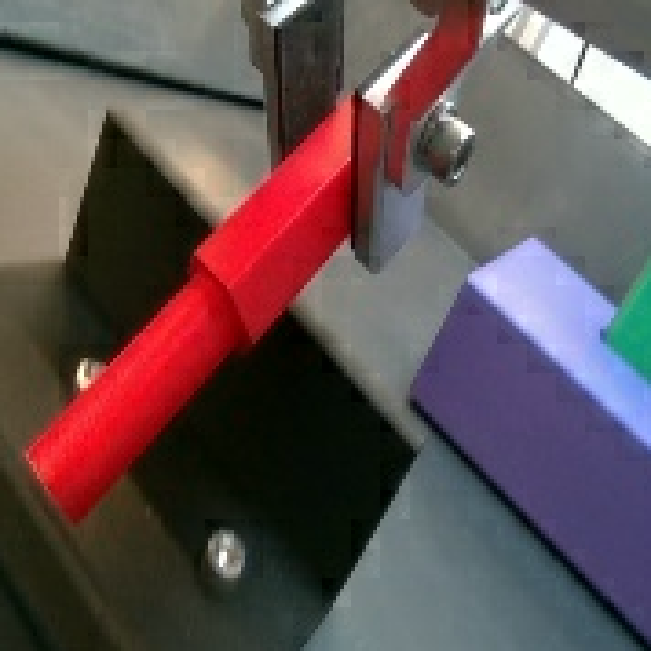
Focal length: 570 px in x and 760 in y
How far away does the fixture at (254,451) sit from the point where this was shot?
Options: 0.11 meters | 0.16 meters | 0.07 meters | 0.05 meters
-> 0.16 meters
Which is farther away in this picture, the point at (188,572) or the point at (195,151)?
Options: the point at (188,572) | the point at (195,151)
-> the point at (195,151)
So how far away from us is the point at (111,561) in this picture?
Options: 0.18 meters | 0.12 meters | 0.08 meters
-> 0.12 meters
Which lies at the greater depth: the point at (393,517) or the point at (276,93)?
Options: the point at (276,93) | the point at (393,517)
-> the point at (393,517)
Which is further into the scene, the point at (433,213) or the point at (444,82)?
Options: the point at (433,213) | the point at (444,82)
-> the point at (433,213)
